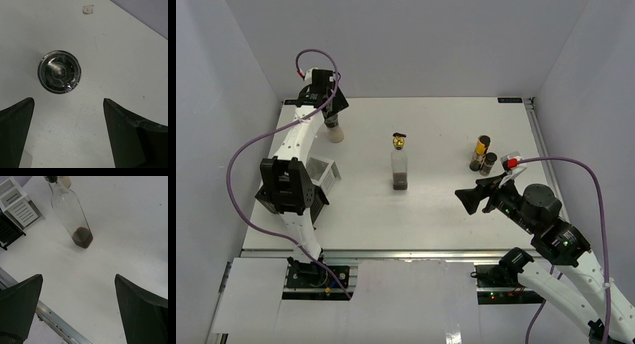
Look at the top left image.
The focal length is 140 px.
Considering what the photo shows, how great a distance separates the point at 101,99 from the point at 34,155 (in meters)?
0.21

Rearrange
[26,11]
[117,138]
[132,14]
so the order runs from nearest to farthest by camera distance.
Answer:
[117,138], [26,11], [132,14]

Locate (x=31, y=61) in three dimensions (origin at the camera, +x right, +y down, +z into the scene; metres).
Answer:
(-0.122, -0.052, 0.306)

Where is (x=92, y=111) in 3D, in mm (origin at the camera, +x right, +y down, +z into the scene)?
(20, 68, 346)

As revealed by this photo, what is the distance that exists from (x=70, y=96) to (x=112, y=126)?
22.1 cm

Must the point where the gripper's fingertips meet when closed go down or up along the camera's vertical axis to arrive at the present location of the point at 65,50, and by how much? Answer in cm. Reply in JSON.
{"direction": "up", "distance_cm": 9.9}

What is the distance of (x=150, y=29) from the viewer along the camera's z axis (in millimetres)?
375

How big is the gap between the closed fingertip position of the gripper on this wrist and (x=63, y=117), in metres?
0.19

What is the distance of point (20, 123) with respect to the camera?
11.1 centimetres

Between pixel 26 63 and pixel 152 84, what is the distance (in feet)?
1.07

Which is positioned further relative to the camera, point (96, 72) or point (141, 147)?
point (96, 72)

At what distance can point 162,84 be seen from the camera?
1.279 ft

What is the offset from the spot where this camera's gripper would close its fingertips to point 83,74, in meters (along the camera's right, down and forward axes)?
(0.015, -0.042, 0.188)

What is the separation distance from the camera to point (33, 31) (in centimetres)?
30.5

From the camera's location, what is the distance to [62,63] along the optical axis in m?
0.20

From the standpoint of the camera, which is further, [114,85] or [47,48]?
[114,85]

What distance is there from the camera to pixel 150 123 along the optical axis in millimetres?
81

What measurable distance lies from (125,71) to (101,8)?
167 mm

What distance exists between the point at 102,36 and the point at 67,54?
0.591 feet

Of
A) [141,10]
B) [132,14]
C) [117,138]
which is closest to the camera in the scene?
[117,138]

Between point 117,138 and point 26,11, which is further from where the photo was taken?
point 26,11

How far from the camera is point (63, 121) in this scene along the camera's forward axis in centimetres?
32.9

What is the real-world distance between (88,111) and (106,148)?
4.39 inches

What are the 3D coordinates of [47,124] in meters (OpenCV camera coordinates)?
(-0.087, 0.096, 0.321)

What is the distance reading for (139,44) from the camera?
1.210 ft

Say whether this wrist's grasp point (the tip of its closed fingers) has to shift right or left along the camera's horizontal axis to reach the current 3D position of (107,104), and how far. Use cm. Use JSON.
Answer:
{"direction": "right", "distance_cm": 4.0}

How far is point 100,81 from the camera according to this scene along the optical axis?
1.142 ft
